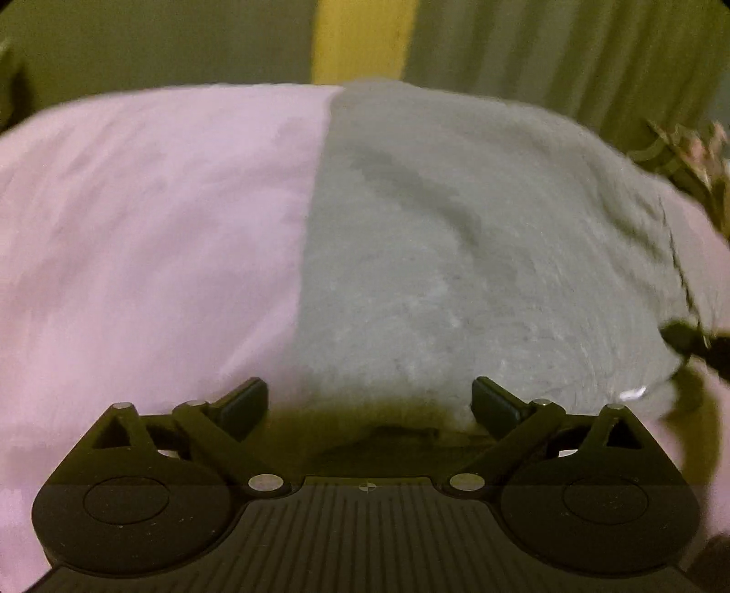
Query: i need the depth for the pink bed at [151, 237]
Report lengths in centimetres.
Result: 21.8 centimetres, roughly.
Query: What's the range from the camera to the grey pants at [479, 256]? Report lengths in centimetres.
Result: That's 19.4 centimetres.
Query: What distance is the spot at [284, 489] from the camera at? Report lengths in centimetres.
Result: Depth: 6.1 centimetres.
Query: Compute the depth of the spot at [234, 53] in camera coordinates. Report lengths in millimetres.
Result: Its depth is about 810 millimetres.
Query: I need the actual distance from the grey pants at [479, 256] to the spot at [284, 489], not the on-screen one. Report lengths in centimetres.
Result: 17.1 centimetres
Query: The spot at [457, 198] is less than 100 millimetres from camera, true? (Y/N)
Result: N
